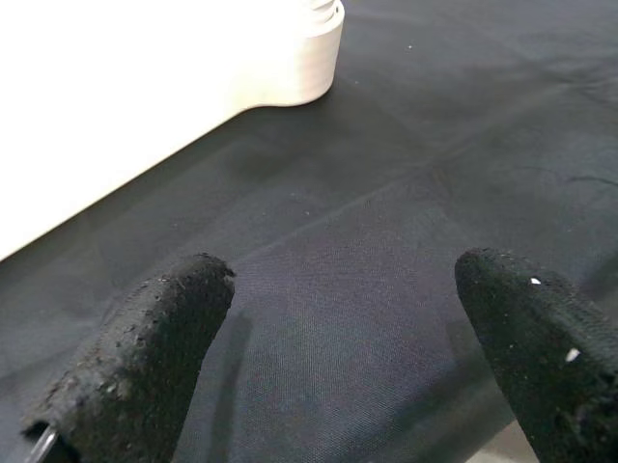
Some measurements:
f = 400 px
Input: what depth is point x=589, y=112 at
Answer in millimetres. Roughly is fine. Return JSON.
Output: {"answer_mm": 239}
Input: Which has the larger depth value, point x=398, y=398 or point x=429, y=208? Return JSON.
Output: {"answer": "point x=429, y=208"}
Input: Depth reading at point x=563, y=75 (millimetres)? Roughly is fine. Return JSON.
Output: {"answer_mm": 262}
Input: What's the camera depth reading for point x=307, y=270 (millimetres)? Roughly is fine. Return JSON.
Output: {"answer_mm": 171}
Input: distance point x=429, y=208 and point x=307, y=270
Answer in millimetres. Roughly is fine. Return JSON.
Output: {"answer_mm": 70}
